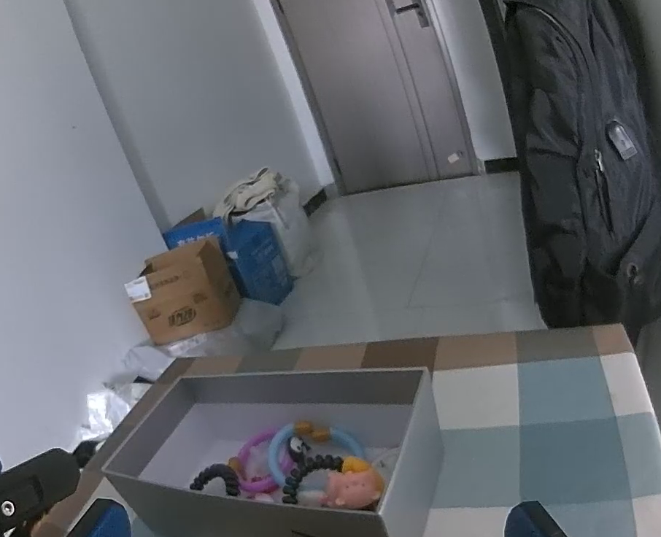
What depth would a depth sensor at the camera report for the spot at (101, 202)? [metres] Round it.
approximately 1.2 m

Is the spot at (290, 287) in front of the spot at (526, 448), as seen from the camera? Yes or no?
no

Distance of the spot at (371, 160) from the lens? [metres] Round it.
approximately 2.6 m

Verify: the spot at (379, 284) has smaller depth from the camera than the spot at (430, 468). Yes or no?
no

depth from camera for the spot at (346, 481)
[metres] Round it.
approximately 0.2 m

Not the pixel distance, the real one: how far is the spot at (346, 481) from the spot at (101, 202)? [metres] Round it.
approximately 1.3 m

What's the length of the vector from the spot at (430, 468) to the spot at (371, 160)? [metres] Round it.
approximately 2.5 m

